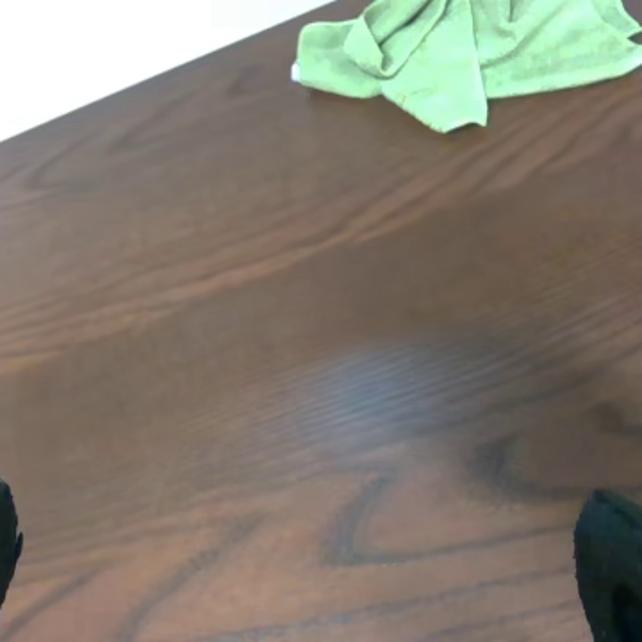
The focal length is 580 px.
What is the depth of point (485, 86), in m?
0.479
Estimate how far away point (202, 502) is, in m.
0.370
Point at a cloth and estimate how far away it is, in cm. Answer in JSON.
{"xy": [441, 54], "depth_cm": 48.7}
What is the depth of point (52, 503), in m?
0.401
